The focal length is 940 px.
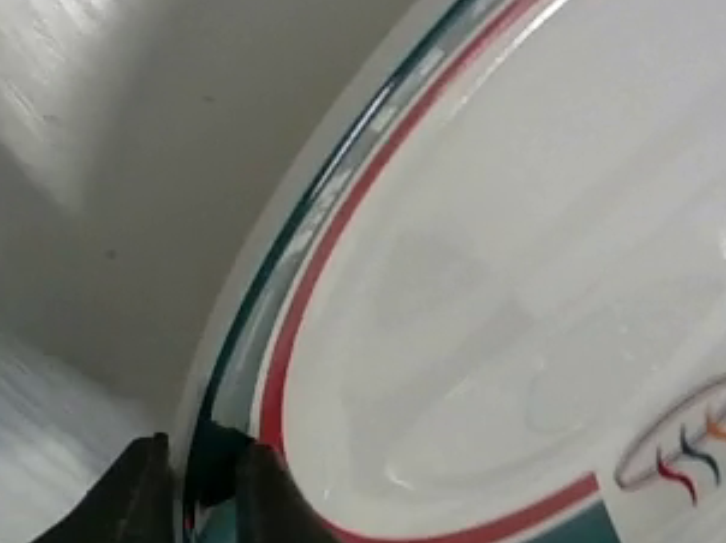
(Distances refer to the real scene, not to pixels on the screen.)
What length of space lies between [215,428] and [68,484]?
0.090 ft

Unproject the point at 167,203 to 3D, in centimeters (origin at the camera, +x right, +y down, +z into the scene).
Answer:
(-2.7, -0.9, 12.8)

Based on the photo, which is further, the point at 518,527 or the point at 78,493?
the point at 518,527

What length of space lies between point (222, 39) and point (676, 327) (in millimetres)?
133

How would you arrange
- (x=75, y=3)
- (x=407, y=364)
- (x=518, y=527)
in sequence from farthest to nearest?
(x=518, y=527), (x=407, y=364), (x=75, y=3)

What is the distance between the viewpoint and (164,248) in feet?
0.43

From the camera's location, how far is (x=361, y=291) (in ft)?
0.51

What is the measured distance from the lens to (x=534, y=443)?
21.5 centimetres

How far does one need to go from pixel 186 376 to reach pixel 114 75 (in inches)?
2.24

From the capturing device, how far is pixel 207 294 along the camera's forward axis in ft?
0.47

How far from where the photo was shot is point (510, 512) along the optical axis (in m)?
0.23

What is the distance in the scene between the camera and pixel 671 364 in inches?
8.71

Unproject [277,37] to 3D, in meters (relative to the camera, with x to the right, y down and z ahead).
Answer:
(-0.011, -0.030, 0.121)

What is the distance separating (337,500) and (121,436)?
55 millimetres

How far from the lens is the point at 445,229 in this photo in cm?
15.7

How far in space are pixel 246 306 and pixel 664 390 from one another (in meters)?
0.12

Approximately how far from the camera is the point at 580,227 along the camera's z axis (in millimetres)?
174

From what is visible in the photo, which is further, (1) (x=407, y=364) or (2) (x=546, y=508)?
(2) (x=546, y=508)

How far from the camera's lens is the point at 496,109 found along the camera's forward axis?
0.480 feet

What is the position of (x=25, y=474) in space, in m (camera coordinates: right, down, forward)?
(-0.054, 0.033, 0.144)

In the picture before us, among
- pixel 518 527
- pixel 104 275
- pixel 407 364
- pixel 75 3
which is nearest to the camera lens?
pixel 75 3

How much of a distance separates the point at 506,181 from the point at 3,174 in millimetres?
81
